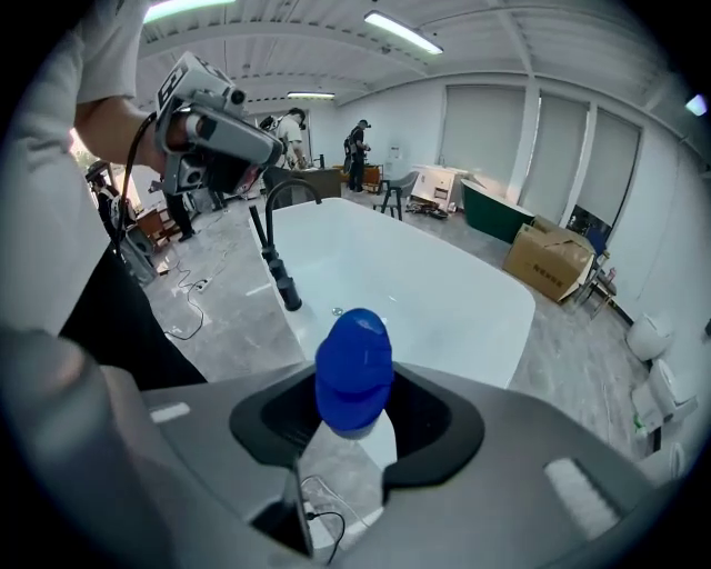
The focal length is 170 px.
Of the bathtub at (444, 301) and the point at (399, 166), which is a longer way from the camera?
Options: the bathtub at (444, 301) | the point at (399, 166)
the point at (399, 166)
Which of these two is further from the camera: the point at (431, 135), the point at (206, 249)?
Options: the point at (431, 135) | the point at (206, 249)
the point at (431, 135)
Estimate the distance between the camera and the point at (291, 256).
Options: 212 cm | 130 cm
130 cm
